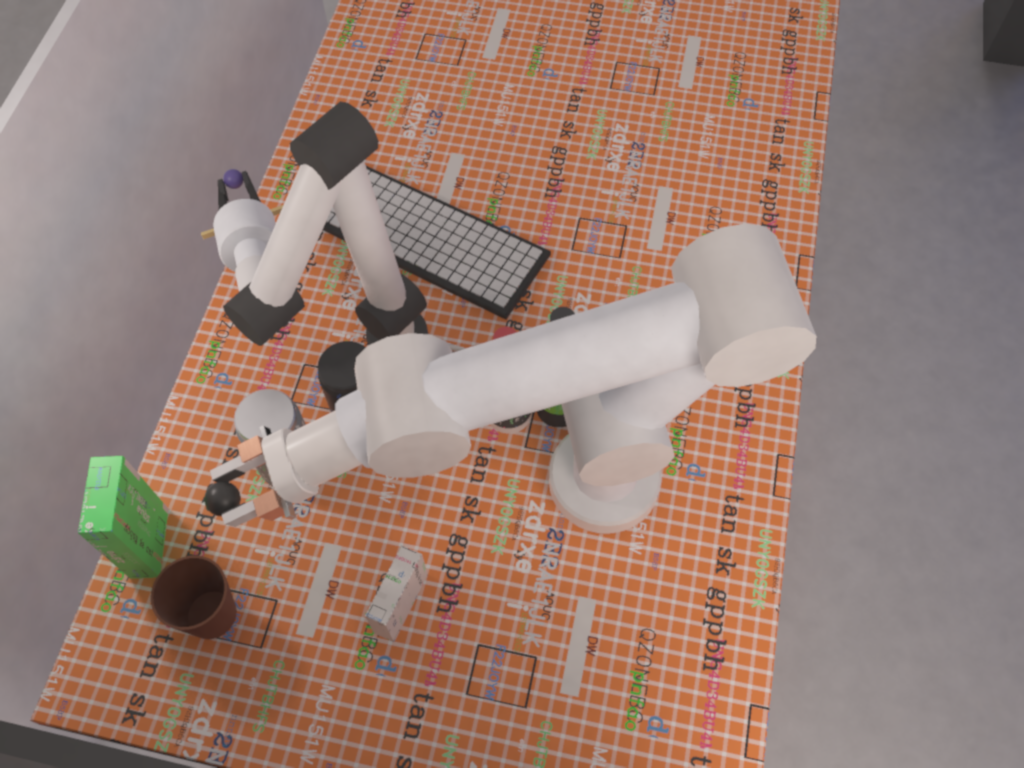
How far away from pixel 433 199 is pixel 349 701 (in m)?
0.738

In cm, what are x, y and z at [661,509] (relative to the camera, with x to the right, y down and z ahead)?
(19.2, 16.2, 130.7)

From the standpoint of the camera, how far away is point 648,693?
119.8 centimetres

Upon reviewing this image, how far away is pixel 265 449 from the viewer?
1107 millimetres

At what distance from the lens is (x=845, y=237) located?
2.506 metres

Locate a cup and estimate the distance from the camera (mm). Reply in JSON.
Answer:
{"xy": [194, 597], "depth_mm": 1252}

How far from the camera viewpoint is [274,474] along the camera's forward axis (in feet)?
3.593

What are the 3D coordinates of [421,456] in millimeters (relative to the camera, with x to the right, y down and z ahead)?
(-96, 77, 1076)

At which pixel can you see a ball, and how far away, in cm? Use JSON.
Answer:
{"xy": [221, 497], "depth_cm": 112.2}

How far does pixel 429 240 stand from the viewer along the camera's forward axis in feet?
4.901

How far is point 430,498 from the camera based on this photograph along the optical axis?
1319 millimetres

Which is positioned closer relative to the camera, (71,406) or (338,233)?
(338,233)

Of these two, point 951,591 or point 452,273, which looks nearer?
point 452,273

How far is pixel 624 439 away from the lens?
1090 millimetres

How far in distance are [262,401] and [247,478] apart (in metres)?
0.153

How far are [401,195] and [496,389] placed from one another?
0.603 metres

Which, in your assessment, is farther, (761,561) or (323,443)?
(761,561)

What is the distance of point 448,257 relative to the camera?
148.2 centimetres

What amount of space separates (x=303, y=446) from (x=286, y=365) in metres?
0.352
